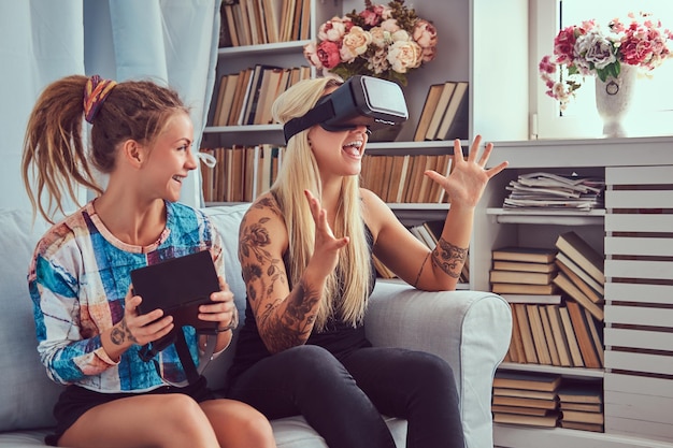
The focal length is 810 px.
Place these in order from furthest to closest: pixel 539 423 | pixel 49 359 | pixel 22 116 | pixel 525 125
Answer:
1. pixel 525 125
2. pixel 539 423
3. pixel 22 116
4. pixel 49 359

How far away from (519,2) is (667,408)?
1.45 meters

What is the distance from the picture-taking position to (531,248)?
2.75m

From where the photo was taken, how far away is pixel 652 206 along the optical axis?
237 centimetres

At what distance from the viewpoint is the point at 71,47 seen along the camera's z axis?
2229 millimetres

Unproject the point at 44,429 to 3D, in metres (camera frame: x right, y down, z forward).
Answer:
(-0.56, 0.39, 1.55)

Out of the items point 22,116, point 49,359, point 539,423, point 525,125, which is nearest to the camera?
point 49,359

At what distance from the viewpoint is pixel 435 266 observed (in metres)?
1.86

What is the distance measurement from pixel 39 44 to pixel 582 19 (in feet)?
6.02

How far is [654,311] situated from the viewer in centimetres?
238

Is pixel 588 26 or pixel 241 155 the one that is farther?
pixel 241 155

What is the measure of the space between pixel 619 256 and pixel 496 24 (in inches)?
34.2

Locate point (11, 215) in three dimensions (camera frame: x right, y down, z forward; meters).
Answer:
(-0.66, -0.02, 1.65)

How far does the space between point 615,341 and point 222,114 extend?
5.69 feet

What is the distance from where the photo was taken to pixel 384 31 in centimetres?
276

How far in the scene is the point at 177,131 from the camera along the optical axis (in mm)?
1439

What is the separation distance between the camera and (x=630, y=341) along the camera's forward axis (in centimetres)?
241

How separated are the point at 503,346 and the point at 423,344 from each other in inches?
8.4

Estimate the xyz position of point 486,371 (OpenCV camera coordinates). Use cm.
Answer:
(33, 32, 178)

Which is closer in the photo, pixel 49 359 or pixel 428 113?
pixel 49 359

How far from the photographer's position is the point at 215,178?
3223mm

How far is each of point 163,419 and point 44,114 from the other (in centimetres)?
60

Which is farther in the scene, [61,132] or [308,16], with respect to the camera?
[308,16]
